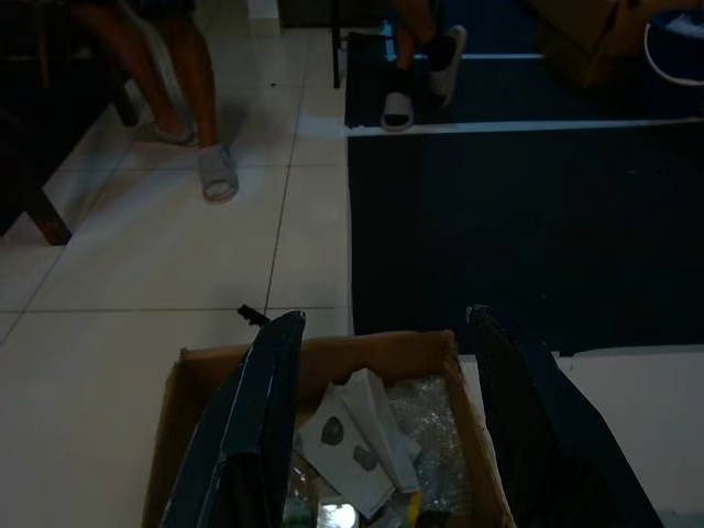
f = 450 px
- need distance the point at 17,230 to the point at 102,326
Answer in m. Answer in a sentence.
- A string stretched from the point at 17,230 to the point at 102,326 would measure 0.450 metres.
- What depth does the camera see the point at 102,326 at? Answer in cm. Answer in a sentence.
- The distance from the camera to the point at 102,326 is 93.9 centimetres.
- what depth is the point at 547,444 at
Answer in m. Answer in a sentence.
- Relative to the camera, the point at 547,444 sits at a depth of 0.071 metres.
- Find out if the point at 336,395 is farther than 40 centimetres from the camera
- yes
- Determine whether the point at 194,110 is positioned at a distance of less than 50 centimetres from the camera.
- no
